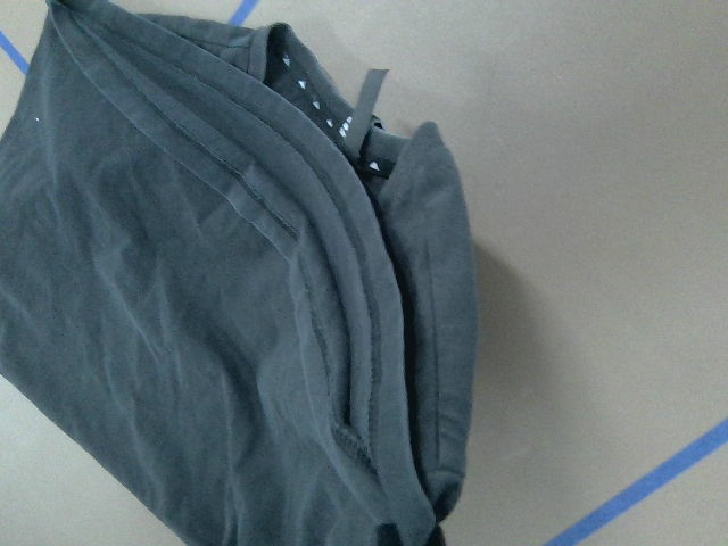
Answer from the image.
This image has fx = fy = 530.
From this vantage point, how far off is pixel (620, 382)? approximately 29.8 centimeters
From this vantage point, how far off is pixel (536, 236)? approximately 30.9 centimeters
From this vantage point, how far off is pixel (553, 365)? approximately 31.0 centimeters
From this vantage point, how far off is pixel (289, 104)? approximately 32.9 centimeters
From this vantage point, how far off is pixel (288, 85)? approximately 34.6 centimeters
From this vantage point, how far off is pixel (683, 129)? approximately 28.0 centimeters
